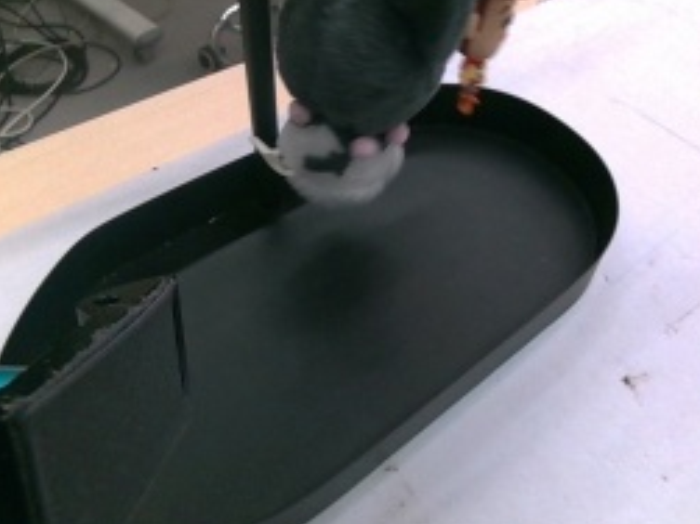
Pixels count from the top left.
Tell me the distance between the camera and the point at <366, 413>. Answer in a sentence.
From where the picture was taken, the point at <366, 413> is about 25.4 centimeters away.
whats closer to the camera the point at <171, 45> or the point at <578, 115>
Answer in a sentence.
When the point at <171, 45> and the point at <578, 115> are compared by distance to the camera, the closer is the point at <578, 115>.
What is the direct line distance between the point at <408, 168> and the point at <461, 296>? Answer in a sentence.
Measured point to point, the point at <408, 168> and the point at <461, 296> are 9.1 centimeters apart.
What's the depth to the point at <461, 296>? Answer in a sentence.
The point at <461, 296> is at a depth of 29.1 centimeters.
For my depth test, please say which of the point at <238, 324> and the point at <408, 168> is the farther object. Answer in a sentence.
Comparing how far the point at <238, 324> and the point at <408, 168> are from the camera, the farther is the point at <408, 168>.
